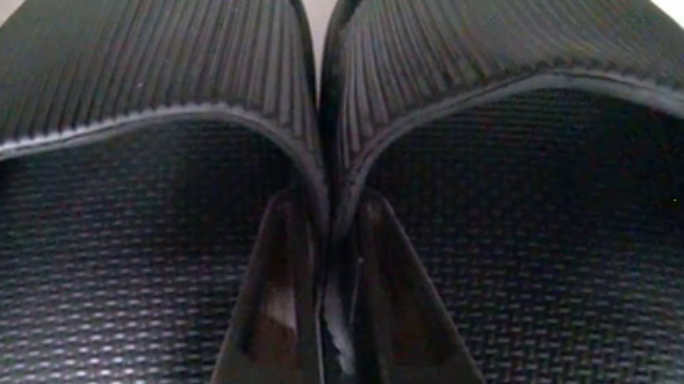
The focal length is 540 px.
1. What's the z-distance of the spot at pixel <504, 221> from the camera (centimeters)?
22.7 cm
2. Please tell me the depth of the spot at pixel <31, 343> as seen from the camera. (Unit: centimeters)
16.3 cm
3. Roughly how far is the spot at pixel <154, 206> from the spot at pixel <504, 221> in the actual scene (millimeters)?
144 mm
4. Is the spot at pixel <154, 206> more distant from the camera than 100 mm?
yes
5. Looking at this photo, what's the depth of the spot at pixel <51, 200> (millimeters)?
211 mm
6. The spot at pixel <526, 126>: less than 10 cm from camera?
no
